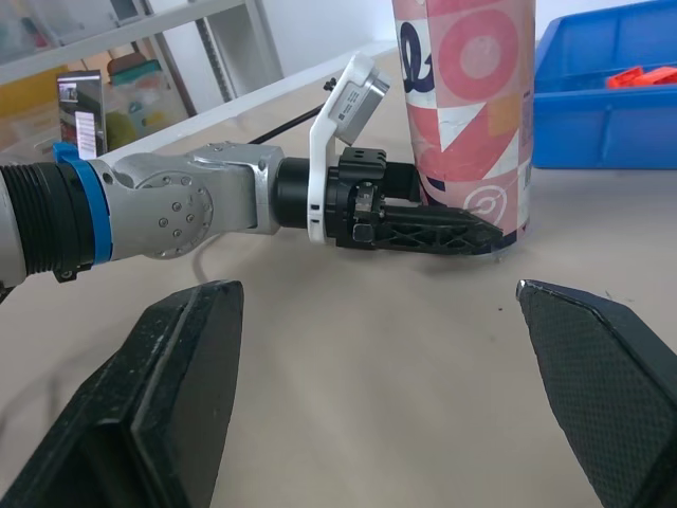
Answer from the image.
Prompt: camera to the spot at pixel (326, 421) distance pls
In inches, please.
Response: 7.4in.

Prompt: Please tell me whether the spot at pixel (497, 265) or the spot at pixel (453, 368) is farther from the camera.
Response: The spot at pixel (497, 265).

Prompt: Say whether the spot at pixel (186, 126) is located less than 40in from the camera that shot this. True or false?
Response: True.

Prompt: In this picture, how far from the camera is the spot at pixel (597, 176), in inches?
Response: 11.7in.

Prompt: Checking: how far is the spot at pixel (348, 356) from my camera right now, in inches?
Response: 8.5in.

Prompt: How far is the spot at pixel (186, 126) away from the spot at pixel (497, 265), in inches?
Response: 23.8in.

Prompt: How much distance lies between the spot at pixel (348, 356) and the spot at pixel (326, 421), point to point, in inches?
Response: 1.5in.

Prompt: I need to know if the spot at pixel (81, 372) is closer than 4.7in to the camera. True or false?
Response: False.

